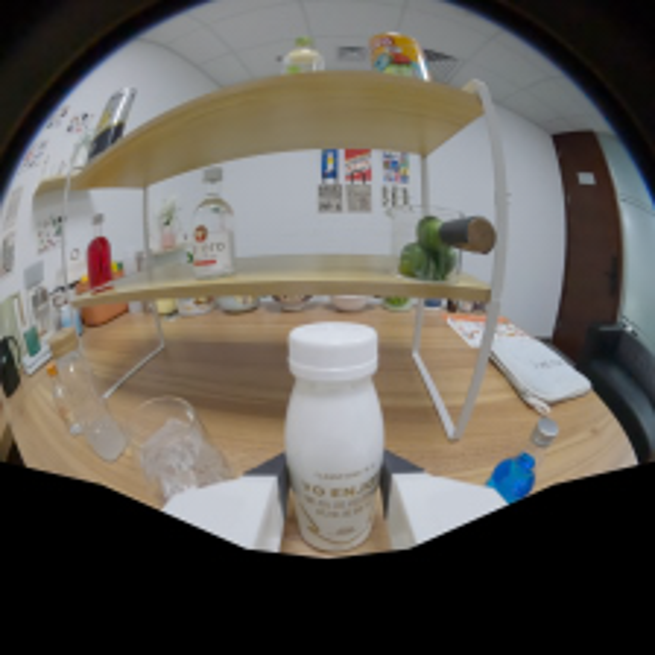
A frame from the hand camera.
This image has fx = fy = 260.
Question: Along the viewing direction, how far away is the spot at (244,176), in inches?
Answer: 68.5 inches

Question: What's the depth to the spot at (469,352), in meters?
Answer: 0.412 meters

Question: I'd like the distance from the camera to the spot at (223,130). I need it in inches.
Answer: 7.4 inches

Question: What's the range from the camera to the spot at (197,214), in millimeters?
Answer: 177 millimeters

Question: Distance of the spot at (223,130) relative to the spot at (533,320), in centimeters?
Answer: 290.5 centimeters

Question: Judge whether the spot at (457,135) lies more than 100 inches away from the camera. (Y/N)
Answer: N

